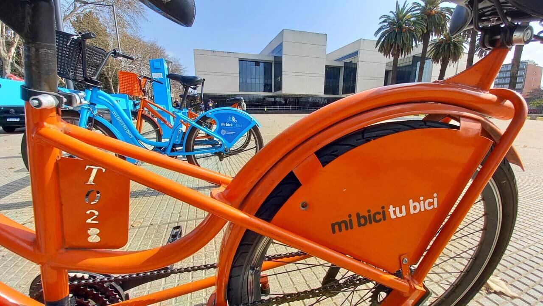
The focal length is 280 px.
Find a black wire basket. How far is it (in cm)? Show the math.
Location: (75, 57)
Endpoints: (56, 41), (96, 75)
Size in the image = √((96 - 56)² + (75 - 41)²) = 52 px
True size ≈ 32.0 cm
Depth = focal length · true size / size in the image = 280 · 32.0 / 52 = 172.3 cm
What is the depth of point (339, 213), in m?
0.769
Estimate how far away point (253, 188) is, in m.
0.744
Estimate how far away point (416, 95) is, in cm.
73.5
